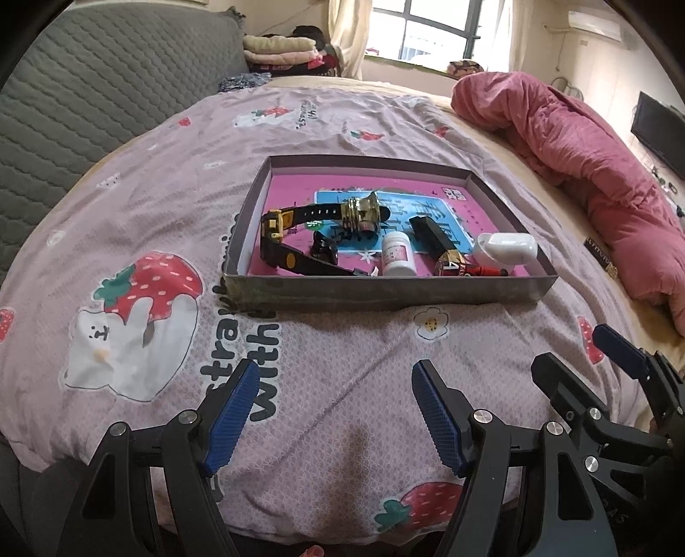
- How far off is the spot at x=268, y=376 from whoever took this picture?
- 16.1 centimetres.
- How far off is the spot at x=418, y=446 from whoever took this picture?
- 14.2 centimetres.
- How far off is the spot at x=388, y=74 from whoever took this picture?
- 203.1 centimetres.
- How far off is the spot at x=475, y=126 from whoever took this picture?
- 78.5 centimetres.
